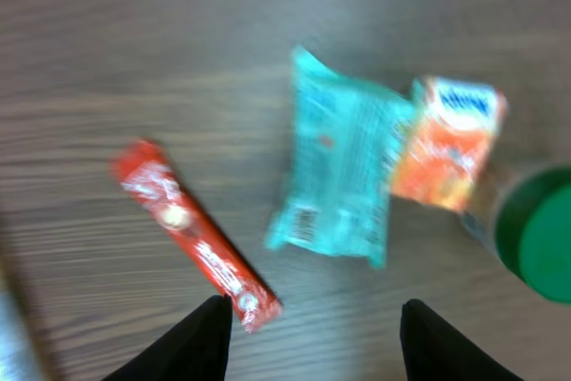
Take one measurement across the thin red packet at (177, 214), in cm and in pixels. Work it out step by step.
Physical size ≈ 15.9 cm
Endpoints: (127, 150), (262, 323)
Size in pixels = √((262 − 127)² + (323 − 150)²) = 219 px
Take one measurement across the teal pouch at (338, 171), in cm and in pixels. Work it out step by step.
Physical size ≈ 11.4 cm
Endpoints: (324, 254), (354, 80)
Size in pixels = √((354 − 324)² + (254 − 80)²) = 177 px
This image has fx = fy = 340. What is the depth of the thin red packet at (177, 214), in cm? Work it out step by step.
Depth = focal length × physical size ÷ size in pixels = 340 × 15.9 ÷ 219 = 24.7 cm
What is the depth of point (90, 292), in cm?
26.0
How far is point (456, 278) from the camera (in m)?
0.260
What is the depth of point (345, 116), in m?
0.198
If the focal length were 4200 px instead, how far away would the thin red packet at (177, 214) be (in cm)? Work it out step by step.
Depth = focal length × physical size ÷ size in pixels = 4200 × 15.9 ÷ 219 = 304.9 cm
